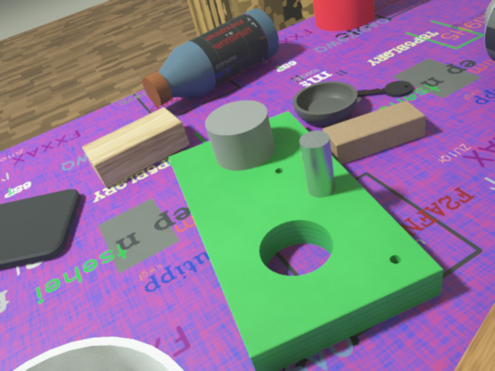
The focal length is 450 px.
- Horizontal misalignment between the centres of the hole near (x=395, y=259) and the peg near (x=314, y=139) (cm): 7.0cm
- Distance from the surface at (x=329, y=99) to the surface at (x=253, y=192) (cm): 14.6cm
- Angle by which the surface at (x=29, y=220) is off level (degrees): 0°
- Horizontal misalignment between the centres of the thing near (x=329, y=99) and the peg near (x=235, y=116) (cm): 9.3cm
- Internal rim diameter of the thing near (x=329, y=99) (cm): 4.7cm
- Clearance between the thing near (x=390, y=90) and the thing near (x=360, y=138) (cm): 3.7cm
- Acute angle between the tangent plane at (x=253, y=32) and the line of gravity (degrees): 35°
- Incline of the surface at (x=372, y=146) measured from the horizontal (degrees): 90°
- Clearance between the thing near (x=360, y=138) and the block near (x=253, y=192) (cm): 0.9cm
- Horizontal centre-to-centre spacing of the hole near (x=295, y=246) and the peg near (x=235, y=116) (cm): 10.4cm
